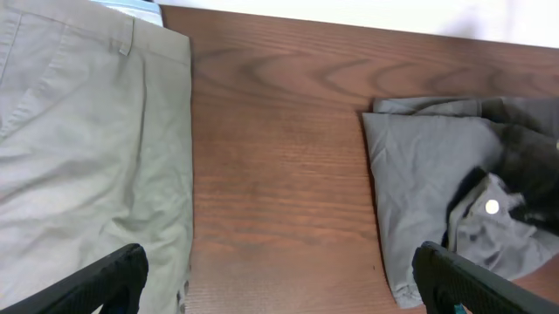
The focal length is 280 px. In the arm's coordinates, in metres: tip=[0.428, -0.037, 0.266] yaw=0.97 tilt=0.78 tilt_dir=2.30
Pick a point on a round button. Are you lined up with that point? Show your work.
Round button: at (492, 205)
Spot straight below the gripper: (231, 247)
Error right in the picture ≈ 0.326 m
Error up in the picture ≈ 0.053 m
Picture right, in the arm's axes = (cos(yaw), sin(yaw)) = (cos(0.97), sin(0.97)) = (0.565, 0.825)
Picture up, in the arm's axes = (-sin(yaw), cos(yaw)) = (-0.825, 0.565)
Move = error right * picture right + error up * picture up = 0.326 * (0.565, 0.825) + 0.053 * (-0.825, 0.565) = (0.140, 0.299) m
New position = tip + move = (0.428, -0.037) + (0.140, 0.299) = (0.568, 0.262) m
Distance to move = sqrt(0.140^2 + 0.299^2) = 0.330 m
Lined up (within 0.02 m)? 0.330 >= 0.02, so no
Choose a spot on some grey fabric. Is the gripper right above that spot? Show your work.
Grey fabric: at (439, 136)
Spot straight below the gripper: (231, 247)
Error right in the picture ≈ 0.294 m
Error up in the picture ≈ 0.158 m
Picture right, in the arm's axes = (cos(yaw), sin(yaw)) = (cos(0.97), sin(0.97)) = (0.565, 0.825)
Picture up, in the arm's axes = (-sin(yaw), cos(yaw)) = (-0.825, 0.565)
Move = error right * picture right + error up * picture up = 0.294 * (0.565, 0.825) + 0.158 * (-0.825, 0.565) = (0.036, 0.332) m
New position = tip + move = (0.428, -0.037) + (0.036, 0.332) = (0.464, 0.295) m
Distance to move = sqrt(0.036^2 + 0.332^2) = 0.334 m
Lined up (within 0.02 m)? 0.334 >= 0.02, so no
